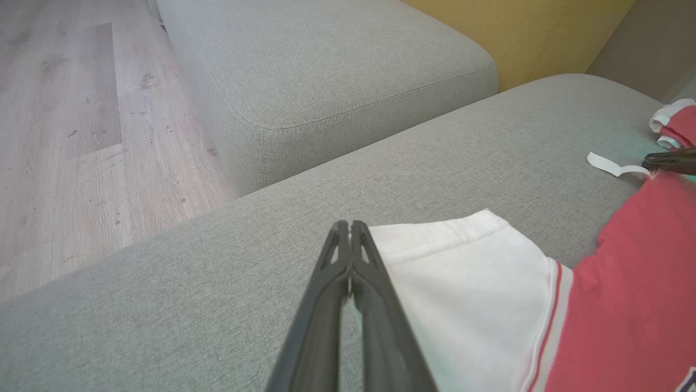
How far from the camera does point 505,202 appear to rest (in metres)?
0.23

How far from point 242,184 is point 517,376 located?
1.320 feet

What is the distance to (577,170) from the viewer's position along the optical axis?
0.861 feet

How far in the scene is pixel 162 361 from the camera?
154 millimetres

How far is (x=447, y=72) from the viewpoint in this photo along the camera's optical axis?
468mm

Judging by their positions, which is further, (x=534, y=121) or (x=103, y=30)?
(x=103, y=30)

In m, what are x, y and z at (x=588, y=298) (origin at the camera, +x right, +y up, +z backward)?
(0.162, -0.062, -0.172)

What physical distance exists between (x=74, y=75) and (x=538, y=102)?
1.64m

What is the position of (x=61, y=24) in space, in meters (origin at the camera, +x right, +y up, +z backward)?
(-1.670, 1.065, -1.412)

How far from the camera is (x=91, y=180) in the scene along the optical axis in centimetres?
71.9

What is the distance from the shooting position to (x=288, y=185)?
0.871 feet

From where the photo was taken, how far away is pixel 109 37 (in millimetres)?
1295

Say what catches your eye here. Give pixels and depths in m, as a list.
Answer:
- yellow cushion [533, 33]: 0.508 m
- wooden floor [66, 135]: 0.825 m

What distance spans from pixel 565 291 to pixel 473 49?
52.4cm

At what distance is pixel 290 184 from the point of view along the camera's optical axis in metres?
0.27

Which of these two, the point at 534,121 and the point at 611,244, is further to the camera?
the point at 534,121

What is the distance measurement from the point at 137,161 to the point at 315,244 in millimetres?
838

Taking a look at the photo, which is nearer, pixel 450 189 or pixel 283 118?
pixel 450 189
